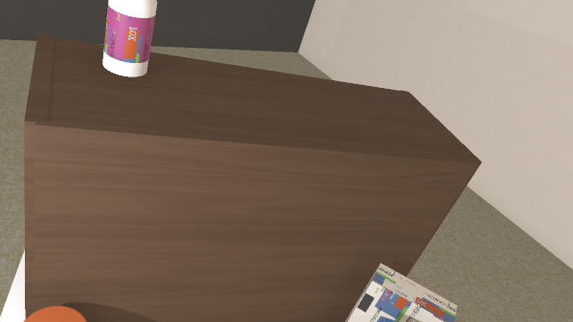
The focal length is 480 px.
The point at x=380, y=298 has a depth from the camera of 22.7 inches.
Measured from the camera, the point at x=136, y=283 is 20.0 inches away.
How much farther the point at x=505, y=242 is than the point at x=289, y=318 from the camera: 78.8 inches.
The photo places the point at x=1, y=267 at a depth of 59.8 inches.
